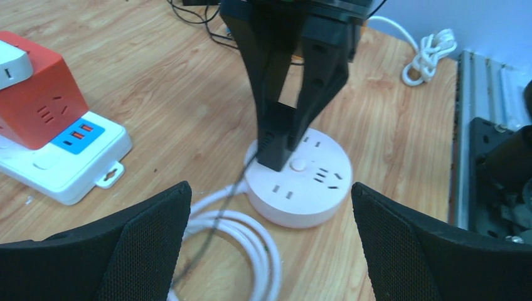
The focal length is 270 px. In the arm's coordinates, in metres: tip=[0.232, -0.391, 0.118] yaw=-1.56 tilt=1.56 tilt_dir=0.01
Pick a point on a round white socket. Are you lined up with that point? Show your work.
Round white socket: at (296, 195)
Where the gripper would land if lowered vertically: (254, 250)
Gap right in the picture ≈ 0.032 m
Gap up in the picture ≈ 0.040 m
Picture right, in the arm's axes = (cos(yaw), sin(yaw)) = (cos(-1.56), sin(-1.56)) = (0.011, -1.000)
Picture up, in the arm's axes = (-sin(yaw), cos(yaw)) = (1.000, 0.011)
Move = gap right × picture right + gap up × picture up = 0.032 × (0.011, -1.000) + 0.040 × (1.000, 0.011) = (0.040, -0.032) m
Target = tip + move = (0.232, -0.391) + (0.040, -0.032) = (0.272, -0.423) m
Distance to move = √(0.040² + (-0.032)²) = 0.051 m
Lined up (within 0.02 m)? 0.051 ≥ 0.02, so no
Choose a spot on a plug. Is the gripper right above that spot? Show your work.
Plug: at (15, 64)
Where the gripper would land if lowered vertically: (254, 250)
Gap right in the picture ≈ -0.173 m
Gap up in the picture ≈ 0.077 m
Picture right, in the arm's axes = (cos(yaw), sin(yaw)) = (cos(-1.56), sin(-1.56)) = (0.011, -1.000)
Picture up, in the arm's axes = (-sin(yaw), cos(yaw)) = (1.000, 0.011)
Move = gap right × picture right + gap up × picture up = -0.173 × (0.011, -1.000) + 0.077 × (1.000, 0.011) = (0.075, 0.174) m
Target = tip + move = (0.232, -0.391) + (0.075, 0.174) = (0.307, -0.217) m
Distance to move = √(0.075² + 0.174²) = 0.189 m
Lined up (within 0.02 m)? 0.189 ≥ 0.02, so no
